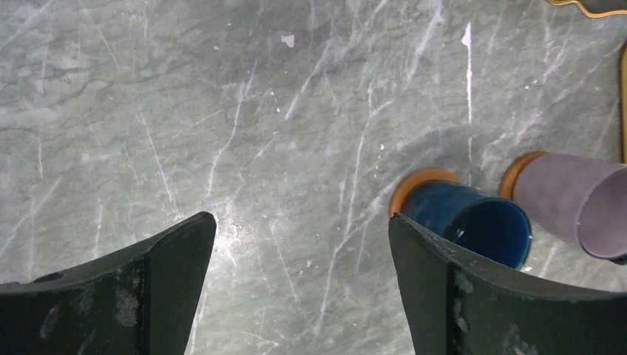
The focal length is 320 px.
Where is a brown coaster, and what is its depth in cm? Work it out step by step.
Position in the image: (414, 186)
Edge pixels: (389, 201), (448, 171)
Size in pixels = √((448 - 389)² + (201 - 171)²) = 66 px
Physical size ≈ 7.2 cm
Depth = focal length · physical size / size in pixels = 320 · 7.2 / 66 = 34.9 cm
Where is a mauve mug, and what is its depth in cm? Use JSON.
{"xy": [569, 208], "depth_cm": 28.7}
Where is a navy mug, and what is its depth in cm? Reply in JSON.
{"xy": [473, 222], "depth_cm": 32.1}
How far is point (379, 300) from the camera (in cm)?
37.3
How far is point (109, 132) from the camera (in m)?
0.275
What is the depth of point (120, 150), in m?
0.280
